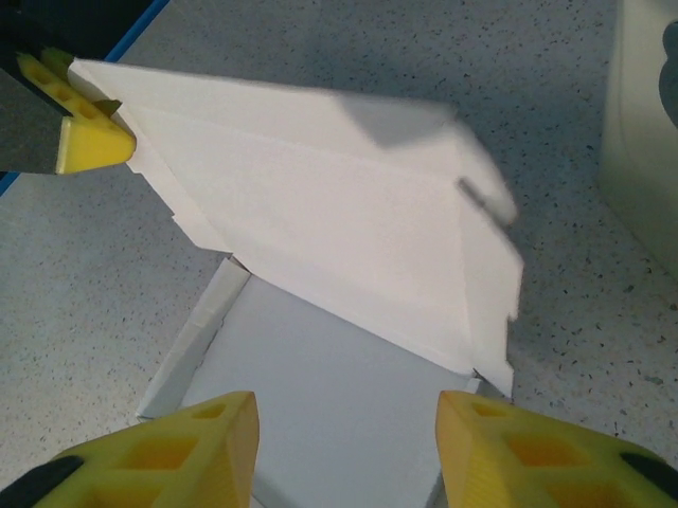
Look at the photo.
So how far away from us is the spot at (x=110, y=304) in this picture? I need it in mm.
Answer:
396 mm
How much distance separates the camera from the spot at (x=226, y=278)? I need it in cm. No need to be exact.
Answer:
31 cm
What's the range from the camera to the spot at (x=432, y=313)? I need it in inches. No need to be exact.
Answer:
8 in
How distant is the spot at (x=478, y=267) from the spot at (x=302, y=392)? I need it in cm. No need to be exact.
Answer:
18 cm
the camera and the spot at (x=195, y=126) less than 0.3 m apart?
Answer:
yes
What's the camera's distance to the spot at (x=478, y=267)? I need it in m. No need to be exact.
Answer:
0.14 m
